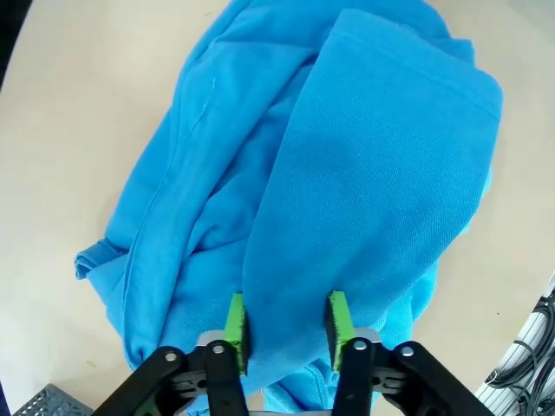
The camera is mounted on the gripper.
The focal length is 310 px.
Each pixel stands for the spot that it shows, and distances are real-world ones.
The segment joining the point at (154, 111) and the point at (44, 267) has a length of 196 millimeters.
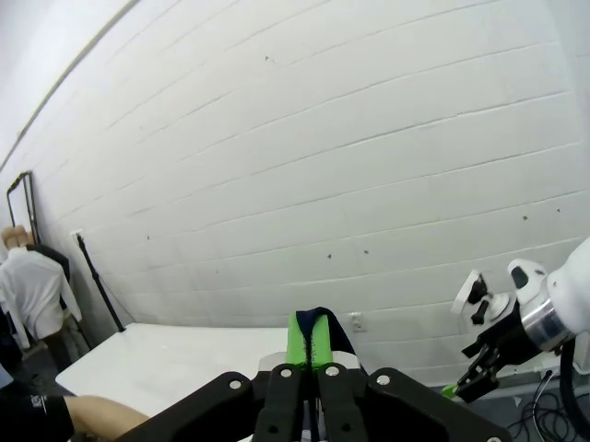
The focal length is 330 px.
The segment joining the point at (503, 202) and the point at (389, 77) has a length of 662 millimeters.
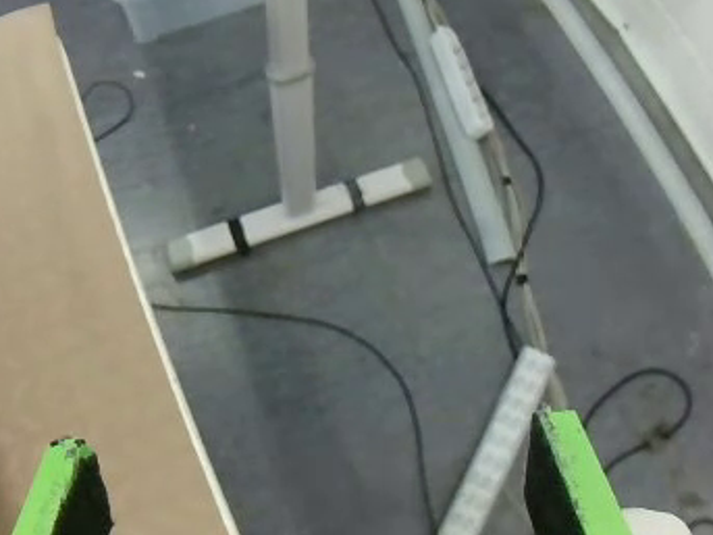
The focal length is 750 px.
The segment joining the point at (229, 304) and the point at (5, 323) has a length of 957 millimeters.
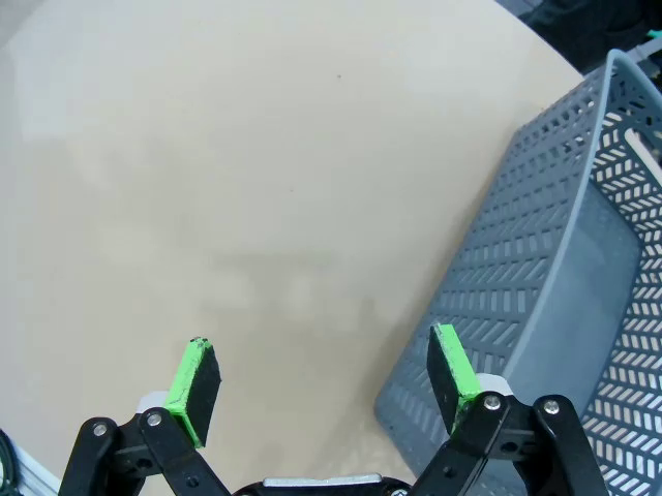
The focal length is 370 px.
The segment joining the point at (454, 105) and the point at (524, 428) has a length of 261 millimeters.
